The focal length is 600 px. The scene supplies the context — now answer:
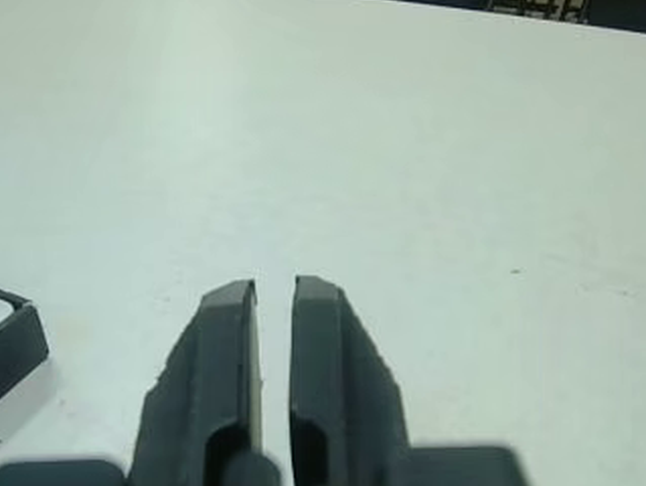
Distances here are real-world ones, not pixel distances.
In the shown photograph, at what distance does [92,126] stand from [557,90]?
0.957ft

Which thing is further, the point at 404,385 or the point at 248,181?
the point at 248,181

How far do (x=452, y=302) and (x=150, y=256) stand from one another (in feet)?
0.383

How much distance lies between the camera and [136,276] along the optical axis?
0.729 feet

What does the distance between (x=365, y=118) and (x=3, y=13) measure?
352mm

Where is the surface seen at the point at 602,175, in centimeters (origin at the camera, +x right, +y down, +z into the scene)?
(13.8, -3.2, 31.8)

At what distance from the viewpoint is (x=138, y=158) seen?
0.304 metres

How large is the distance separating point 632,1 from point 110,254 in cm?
244.1

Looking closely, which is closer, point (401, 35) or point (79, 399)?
point (79, 399)

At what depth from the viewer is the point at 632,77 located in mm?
443

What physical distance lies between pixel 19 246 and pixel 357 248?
0.136 metres

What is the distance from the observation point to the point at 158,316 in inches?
8.02

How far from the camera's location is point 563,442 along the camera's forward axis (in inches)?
6.75

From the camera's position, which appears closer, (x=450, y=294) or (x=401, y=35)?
(x=450, y=294)

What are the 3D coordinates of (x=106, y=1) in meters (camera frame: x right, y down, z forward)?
(-0.197, -0.218, 0.559)

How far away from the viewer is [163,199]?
0.272 m

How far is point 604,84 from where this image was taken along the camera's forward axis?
43.2 centimetres

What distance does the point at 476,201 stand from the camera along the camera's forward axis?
11.31 inches

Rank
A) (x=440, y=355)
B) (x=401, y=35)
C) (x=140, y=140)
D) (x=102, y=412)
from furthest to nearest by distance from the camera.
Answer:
(x=401, y=35), (x=140, y=140), (x=440, y=355), (x=102, y=412)

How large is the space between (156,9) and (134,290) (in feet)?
1.328

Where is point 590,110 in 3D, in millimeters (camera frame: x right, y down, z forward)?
(160, -78, 390)

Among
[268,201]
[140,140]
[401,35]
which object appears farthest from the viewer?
[401,35]

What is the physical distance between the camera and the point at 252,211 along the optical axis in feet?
0.878
